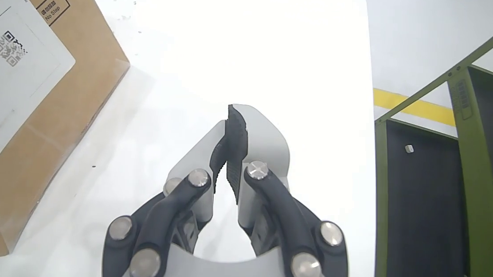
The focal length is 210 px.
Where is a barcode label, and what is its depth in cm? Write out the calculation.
Pixel: (6, 46)
Endpoints: (1, 57), (17, 40)
Size in pixels = sqrt((17 - 1)^2 + (57 - 40)^2) = 23 px
Actual size: about 1.6 cm
Distance = focal length * actual size / size in pixels = 210 * 1.6 / 23 = 14.6 cm
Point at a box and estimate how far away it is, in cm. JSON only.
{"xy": [44, 81], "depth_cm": 17.2}
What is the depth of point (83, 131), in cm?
23.4
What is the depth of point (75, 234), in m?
0.194
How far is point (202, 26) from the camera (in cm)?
30.6
